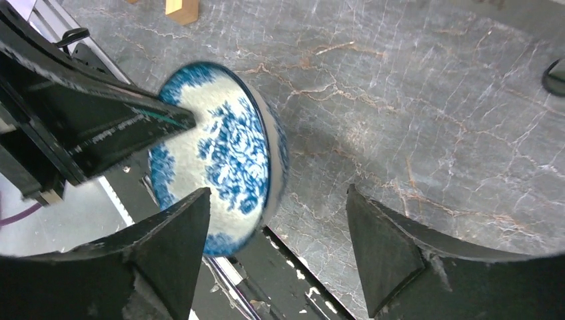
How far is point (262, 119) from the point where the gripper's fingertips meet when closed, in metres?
0.04

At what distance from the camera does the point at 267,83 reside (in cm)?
27.4

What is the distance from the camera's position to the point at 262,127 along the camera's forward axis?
14.0cm

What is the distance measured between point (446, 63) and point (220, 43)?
21.7 centimetres

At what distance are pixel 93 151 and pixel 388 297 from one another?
187 millimetres

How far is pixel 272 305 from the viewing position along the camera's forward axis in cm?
24.7

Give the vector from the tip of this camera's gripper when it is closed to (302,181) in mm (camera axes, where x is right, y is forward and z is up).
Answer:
(20, 98, -1)

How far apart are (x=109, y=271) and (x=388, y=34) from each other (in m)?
0.24

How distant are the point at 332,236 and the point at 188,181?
0.12m

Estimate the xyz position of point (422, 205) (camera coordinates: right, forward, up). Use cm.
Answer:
(10.0, 20.3, -3.2)

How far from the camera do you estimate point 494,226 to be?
182 millimetres

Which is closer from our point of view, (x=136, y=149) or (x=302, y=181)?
(x=136, y=149)

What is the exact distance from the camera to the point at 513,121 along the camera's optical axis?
0.18 metres

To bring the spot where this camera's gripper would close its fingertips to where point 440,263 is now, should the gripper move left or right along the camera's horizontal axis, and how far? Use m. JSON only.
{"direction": "right", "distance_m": 0.036}

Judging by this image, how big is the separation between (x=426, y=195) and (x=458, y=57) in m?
0.10

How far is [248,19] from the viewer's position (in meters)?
0.29

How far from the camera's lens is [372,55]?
0.23m

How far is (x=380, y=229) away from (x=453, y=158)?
0.430 feet

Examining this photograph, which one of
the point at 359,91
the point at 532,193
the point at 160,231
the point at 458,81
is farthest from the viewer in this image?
the point at 359,91

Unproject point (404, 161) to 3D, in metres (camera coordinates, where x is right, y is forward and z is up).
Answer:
(0.091, 0.211, -0.001)

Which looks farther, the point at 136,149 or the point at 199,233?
the point at 136,149

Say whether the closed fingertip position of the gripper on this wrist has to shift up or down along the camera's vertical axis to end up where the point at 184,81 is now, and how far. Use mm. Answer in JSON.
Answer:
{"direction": "up", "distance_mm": 69}

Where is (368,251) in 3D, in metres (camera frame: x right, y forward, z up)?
(0.034, 0.113, -0.035)

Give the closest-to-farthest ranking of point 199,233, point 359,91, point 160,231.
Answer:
point 160,231, point 199,233, point 359,91

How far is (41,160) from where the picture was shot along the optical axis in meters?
0.17

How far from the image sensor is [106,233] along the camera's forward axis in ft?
1.18
